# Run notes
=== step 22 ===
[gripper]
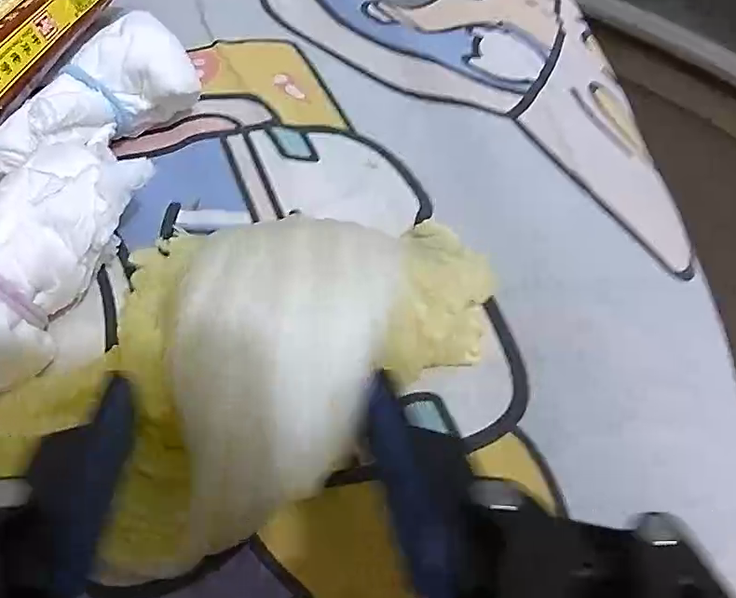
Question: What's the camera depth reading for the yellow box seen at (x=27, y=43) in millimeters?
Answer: 180 millimeters

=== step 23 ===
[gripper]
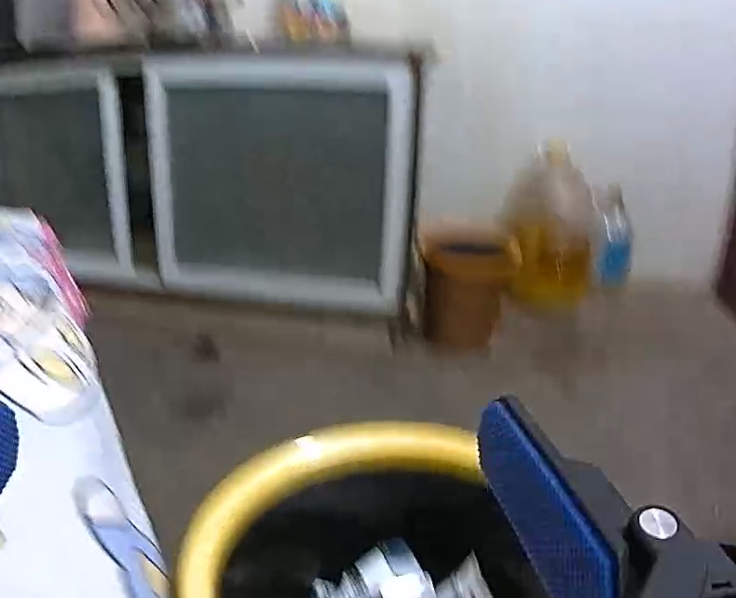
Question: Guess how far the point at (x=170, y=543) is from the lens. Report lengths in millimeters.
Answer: 856 millimeters

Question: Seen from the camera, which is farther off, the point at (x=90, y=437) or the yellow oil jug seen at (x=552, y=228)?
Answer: The yellow oil jug seen at (x=552, y=228)

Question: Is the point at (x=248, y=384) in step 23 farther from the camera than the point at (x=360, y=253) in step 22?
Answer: Yep

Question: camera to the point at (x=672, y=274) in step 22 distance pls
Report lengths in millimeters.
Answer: 162 millimeters

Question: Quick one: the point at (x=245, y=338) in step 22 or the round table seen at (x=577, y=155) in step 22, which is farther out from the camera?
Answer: The round table seen at (x=577, y=155) in step 22

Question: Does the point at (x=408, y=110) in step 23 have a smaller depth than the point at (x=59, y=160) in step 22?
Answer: Nope

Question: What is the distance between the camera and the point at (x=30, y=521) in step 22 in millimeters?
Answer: 68 millimeters

